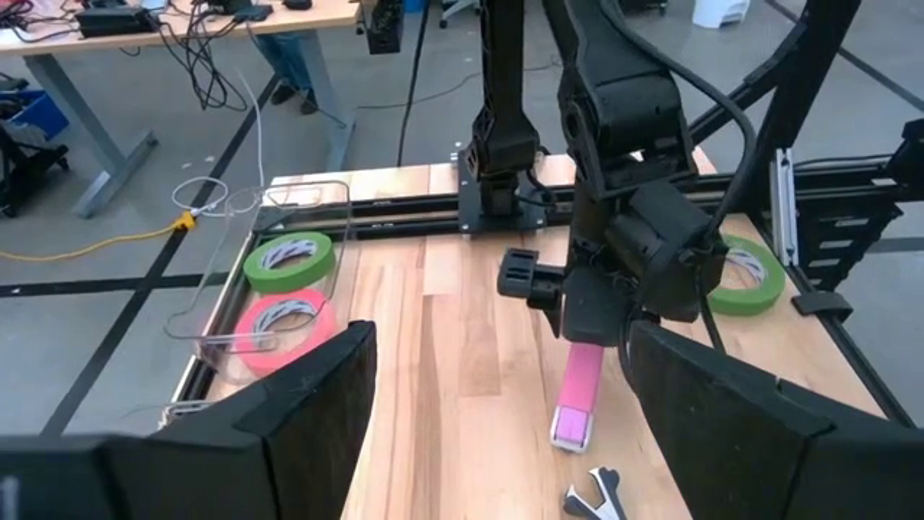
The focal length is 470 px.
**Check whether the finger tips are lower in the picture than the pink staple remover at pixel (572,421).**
No.

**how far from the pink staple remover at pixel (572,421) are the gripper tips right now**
14.3 inches.

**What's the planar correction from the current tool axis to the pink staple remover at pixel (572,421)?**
3.5 inches to the right; 9.2 inches down.

